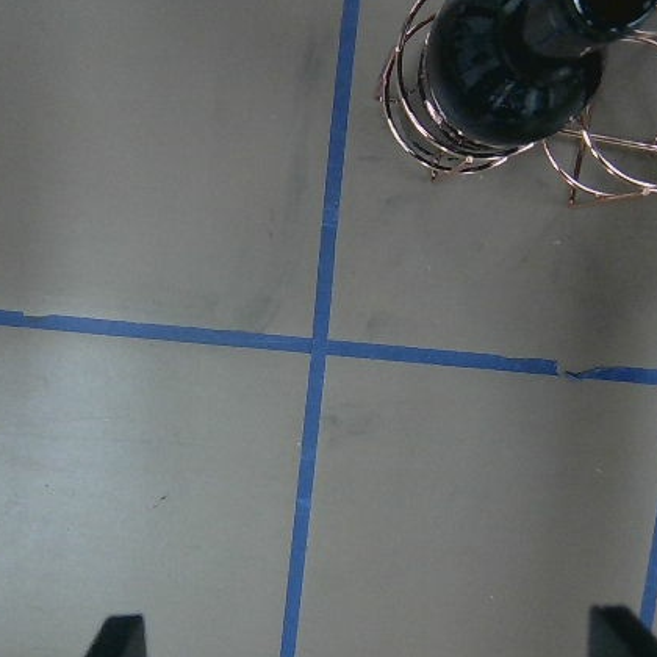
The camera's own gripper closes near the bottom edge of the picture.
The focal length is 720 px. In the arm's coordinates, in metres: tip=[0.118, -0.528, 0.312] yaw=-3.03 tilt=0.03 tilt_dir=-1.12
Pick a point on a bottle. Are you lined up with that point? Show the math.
Bottle: pixel (515, 49)
Where the gripper would land: (333, 416)
Offset right in the picture ≈ 0.064 m
Offset up in the picture ≈ 0.163 m
Picture right, in the arm's axes = (cos(yaw), sin(yaw)) = (cos(-3.03), sin(-3.03)) = (-0.994, -0.111)
Picture up, in the arm's axes = (-sin(yaw), cos(yaw)) = (0.111, -0.994)
Move = offset right × picture right + offset up × picture up = 0.064 × (-0.994, -0.111) + 0.163 × (0.111, -0.994) = (-0.046, -0.169) m
Goal = tip + move = (0.118, -0.528) + (-0.046, -0.169) = (0.072, -0.697) m
Length of the move = √((-0.046)² + (-0.169)²) = 0.175 m
Lined up (within 0.02 m)? 0.175 ≥ 0.02, so no
